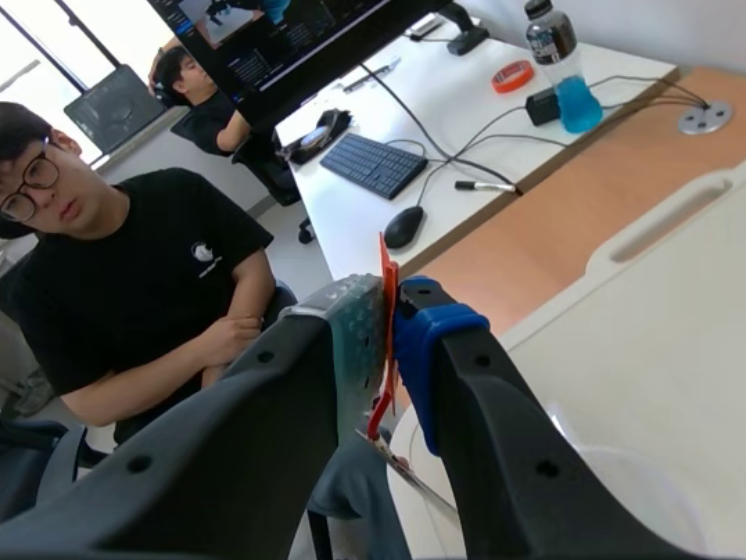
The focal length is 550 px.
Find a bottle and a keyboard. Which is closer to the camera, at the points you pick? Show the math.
Bottle: pixel (552, 40), depth ≈ 80.8 cm
Keyboard: pixel (380, 168), depth ≈ 117.1 cm
Depths: 80.8 < 117.1
Closer: bottle
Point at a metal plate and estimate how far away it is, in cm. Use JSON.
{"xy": [698, 121], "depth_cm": 79.3}
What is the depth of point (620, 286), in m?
0.38
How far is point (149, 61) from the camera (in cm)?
286.8
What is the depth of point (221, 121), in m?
2.32
